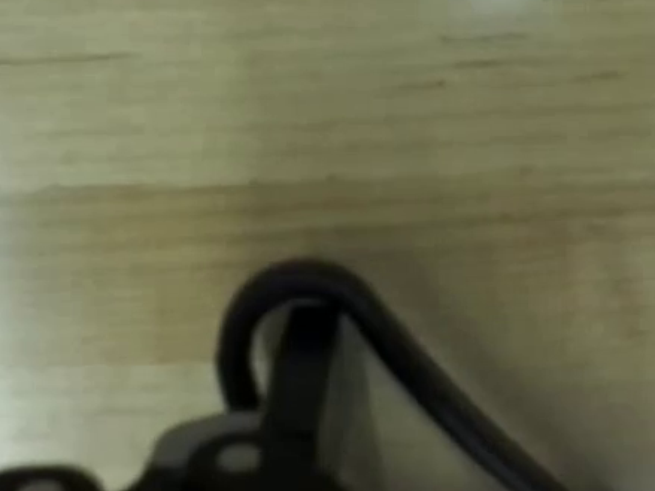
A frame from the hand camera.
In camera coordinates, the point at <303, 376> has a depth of 13 cm.
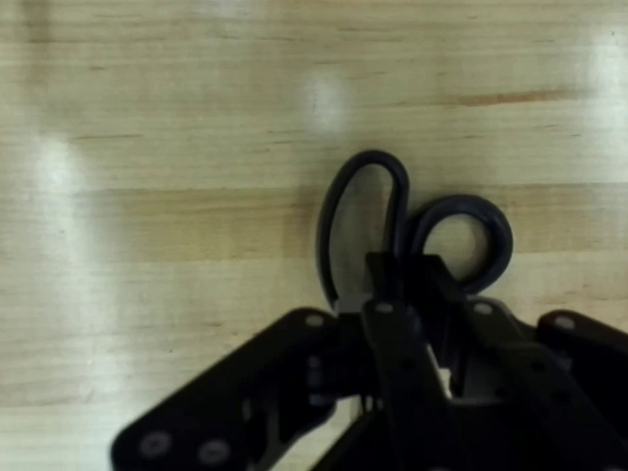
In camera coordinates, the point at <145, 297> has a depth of 18 cm.
